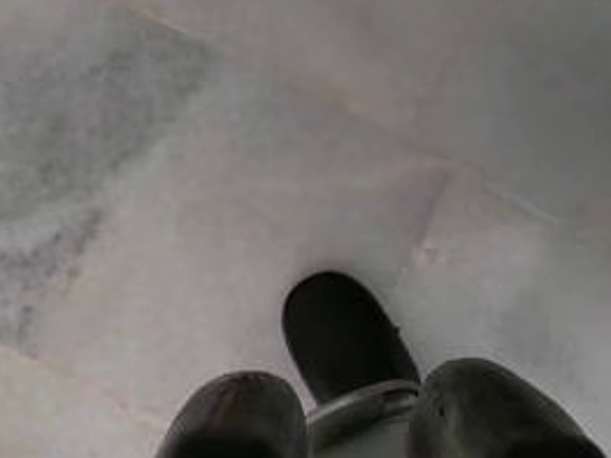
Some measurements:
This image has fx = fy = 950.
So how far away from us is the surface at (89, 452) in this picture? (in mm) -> ~654 mm
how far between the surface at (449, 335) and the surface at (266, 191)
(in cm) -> ~16.1 cm
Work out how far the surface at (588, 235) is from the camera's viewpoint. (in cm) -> ~64.7 cm
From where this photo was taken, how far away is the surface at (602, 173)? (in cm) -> ~64.7 cm
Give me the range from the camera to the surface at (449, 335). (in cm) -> ~64.8 cm
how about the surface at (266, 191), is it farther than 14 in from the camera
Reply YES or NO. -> YES
